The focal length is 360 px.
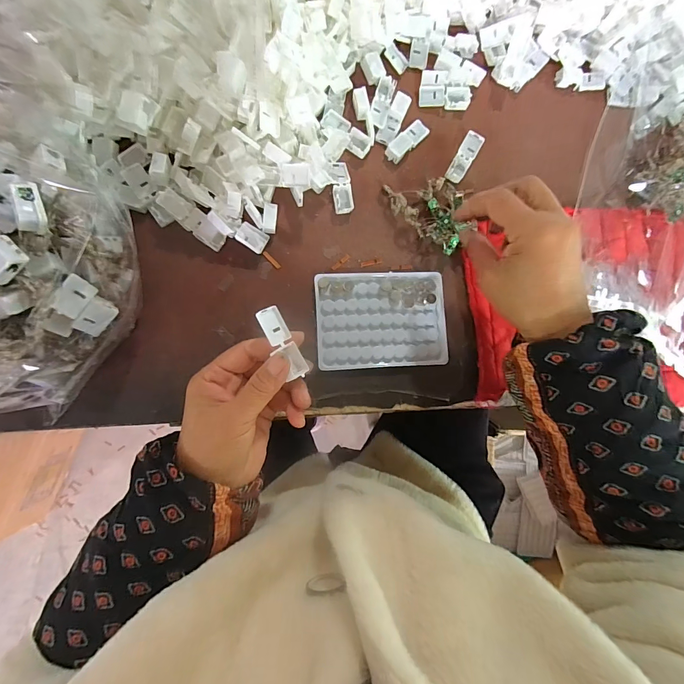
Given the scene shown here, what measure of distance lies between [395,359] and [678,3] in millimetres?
507

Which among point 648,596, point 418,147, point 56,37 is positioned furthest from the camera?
point 418,147

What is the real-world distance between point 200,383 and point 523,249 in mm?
251

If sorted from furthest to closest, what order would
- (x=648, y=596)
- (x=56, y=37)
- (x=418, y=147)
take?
(x=418, y=147) > (x=56, y=37) > (x=648, y=596)

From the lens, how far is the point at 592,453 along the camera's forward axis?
0.840ft

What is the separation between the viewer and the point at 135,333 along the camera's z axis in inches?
13.16

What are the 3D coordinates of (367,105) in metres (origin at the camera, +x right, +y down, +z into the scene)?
(0.026, -0.241, 0.371)

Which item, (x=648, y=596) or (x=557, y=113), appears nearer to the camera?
(x=648, y=596)

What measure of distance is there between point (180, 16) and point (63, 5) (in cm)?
8.3

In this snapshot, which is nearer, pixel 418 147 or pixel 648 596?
pixel 648 596

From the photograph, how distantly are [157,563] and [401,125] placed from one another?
44.9cm

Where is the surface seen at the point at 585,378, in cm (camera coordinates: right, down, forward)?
(16.5, 2.5, 24.7)

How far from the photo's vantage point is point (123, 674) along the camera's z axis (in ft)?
0.58

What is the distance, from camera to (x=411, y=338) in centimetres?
36.6

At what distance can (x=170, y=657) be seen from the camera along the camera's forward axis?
0.18 metres

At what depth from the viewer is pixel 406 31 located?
378 millimetres

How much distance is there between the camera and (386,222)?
0.37m

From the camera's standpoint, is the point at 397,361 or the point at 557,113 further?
the point at 557,113

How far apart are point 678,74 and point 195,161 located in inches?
21.44

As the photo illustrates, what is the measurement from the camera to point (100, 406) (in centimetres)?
32.4

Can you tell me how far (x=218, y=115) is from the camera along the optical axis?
327mm

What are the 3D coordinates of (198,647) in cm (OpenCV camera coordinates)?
(-7.5, 15.9, 18.9)
